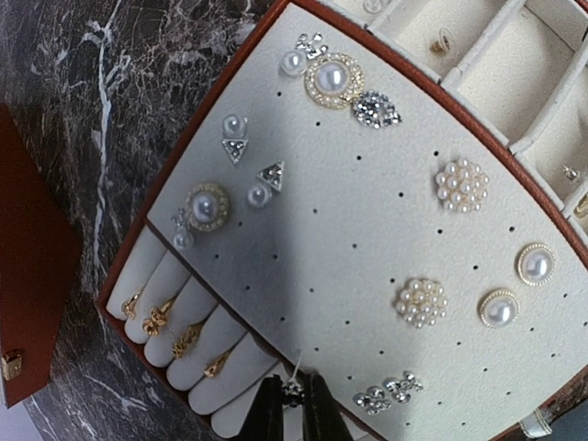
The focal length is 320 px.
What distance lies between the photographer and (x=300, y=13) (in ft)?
0.251

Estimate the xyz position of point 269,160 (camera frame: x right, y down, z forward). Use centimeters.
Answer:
(-0.5, -1.7, 8.8)

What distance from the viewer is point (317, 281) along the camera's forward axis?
89 mm

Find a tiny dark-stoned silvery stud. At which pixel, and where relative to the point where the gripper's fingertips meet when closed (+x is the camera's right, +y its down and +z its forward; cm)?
(293,390), offset (0.0, -0.3, -0.6)

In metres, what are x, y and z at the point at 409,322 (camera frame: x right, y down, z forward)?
(0.035, 0.028, 0.082)

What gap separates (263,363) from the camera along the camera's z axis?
0.103 meters

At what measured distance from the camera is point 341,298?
0.087 meters

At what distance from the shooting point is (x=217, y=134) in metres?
0.092

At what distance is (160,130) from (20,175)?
122 mm

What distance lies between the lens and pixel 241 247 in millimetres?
96

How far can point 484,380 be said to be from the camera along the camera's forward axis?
0.248ft

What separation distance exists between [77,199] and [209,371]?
0.124m

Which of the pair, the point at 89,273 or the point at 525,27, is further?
the point at 89,273

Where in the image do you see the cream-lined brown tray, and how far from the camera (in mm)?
(367, 229), 81 mm

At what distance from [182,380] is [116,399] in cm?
12.1

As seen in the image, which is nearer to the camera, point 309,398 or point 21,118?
point 309,398

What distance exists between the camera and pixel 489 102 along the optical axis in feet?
0.262

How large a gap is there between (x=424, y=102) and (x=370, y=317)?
6.0 cm

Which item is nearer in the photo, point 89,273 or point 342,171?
point 342,171
